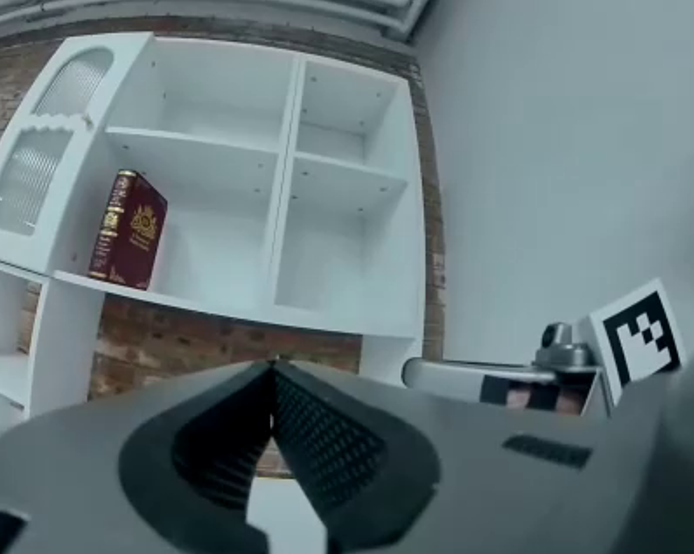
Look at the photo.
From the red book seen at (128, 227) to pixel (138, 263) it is 9 centimeters.
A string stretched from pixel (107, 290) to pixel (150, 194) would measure 23 centimeters.
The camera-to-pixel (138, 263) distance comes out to 42 centimeters.
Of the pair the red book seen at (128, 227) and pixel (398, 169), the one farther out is pixel (398, 169).
